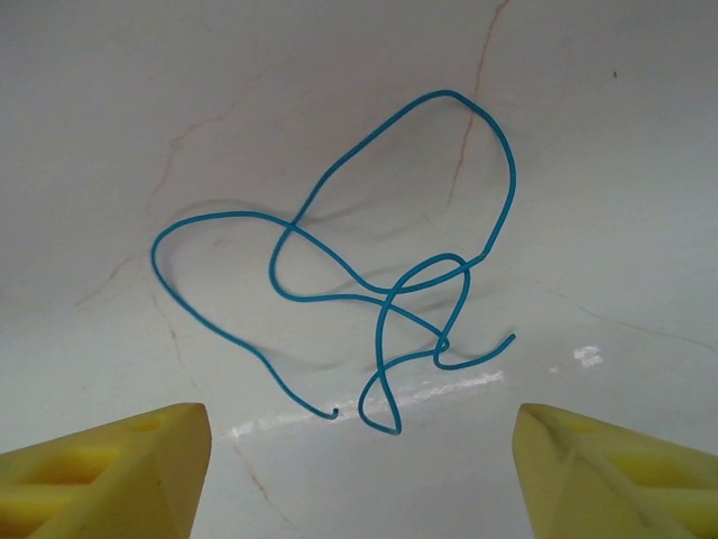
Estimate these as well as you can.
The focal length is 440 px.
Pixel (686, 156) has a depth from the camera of 141 mm.
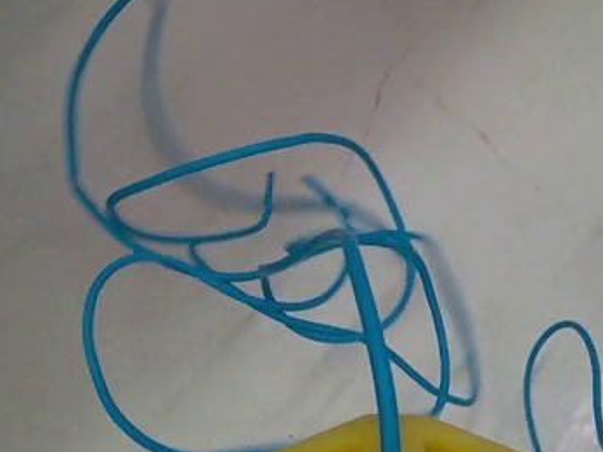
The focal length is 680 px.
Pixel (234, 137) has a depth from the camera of 194 mm.
